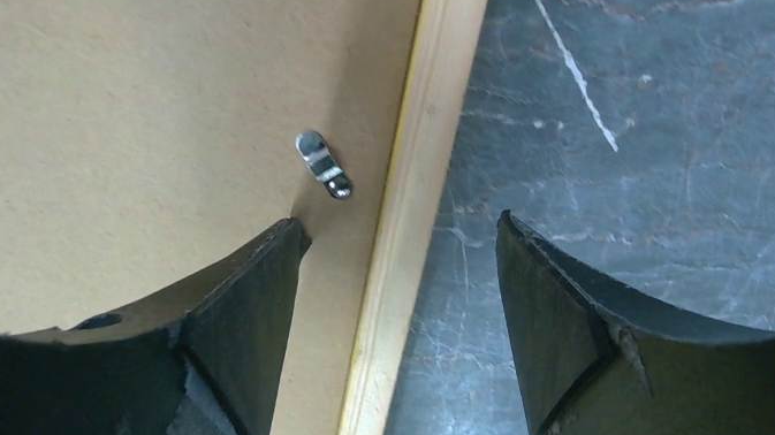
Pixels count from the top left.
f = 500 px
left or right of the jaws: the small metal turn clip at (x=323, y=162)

Should be left.

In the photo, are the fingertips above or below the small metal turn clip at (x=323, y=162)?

The fingertips appear below the small metal turn clip at (x=323, y=162) in the photo.

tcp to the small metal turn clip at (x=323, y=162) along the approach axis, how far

About 0.018 m along the axis.

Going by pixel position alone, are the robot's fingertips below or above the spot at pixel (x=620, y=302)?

In the image, the robot's fingertips are above the spot at pixel (x=620, y=302).

